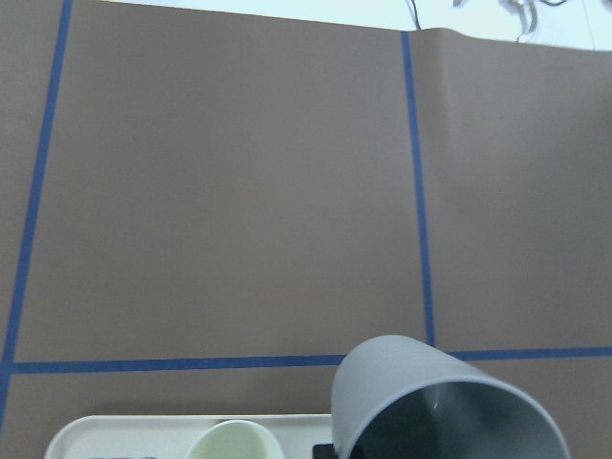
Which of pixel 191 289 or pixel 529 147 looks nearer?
pixel 191 289

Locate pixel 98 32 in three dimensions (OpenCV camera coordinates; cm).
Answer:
(-23.0, -22.2, 49.2)

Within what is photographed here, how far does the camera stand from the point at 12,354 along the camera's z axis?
39.1 cm

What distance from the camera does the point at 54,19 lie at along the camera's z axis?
486 mm

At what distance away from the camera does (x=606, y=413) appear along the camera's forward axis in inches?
18.80

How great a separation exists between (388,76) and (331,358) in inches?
13.38

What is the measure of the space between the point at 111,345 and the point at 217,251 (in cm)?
12.9

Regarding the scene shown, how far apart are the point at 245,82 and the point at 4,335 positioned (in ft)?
1.143

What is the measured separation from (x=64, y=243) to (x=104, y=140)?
0.114m

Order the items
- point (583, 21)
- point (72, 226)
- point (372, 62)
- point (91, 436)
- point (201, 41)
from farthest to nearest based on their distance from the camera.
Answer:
point (583, 21) → point (372, 62) → point (201, 41) → point (72, 226) → point (91, 436)

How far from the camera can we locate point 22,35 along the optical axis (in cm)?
47.5

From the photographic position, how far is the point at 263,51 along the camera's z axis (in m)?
0.522

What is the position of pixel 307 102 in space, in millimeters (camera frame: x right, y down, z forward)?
(1, -149, 515)

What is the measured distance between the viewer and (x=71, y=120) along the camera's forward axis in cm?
45.9

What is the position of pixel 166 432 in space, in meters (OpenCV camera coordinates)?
(-0.123, 0.178, 0.393)

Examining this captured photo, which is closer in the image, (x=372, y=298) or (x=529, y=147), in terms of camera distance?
(x=372, y=298)

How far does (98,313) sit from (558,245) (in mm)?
506

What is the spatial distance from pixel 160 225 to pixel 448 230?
31.2cm

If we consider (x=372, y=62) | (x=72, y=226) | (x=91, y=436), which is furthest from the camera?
(x=372, y=62)

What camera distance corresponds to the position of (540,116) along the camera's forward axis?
0.571 m

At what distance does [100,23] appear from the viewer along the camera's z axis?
49.5 cm

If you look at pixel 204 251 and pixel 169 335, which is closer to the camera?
pixel 169 335

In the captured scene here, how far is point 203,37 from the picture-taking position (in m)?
0.513
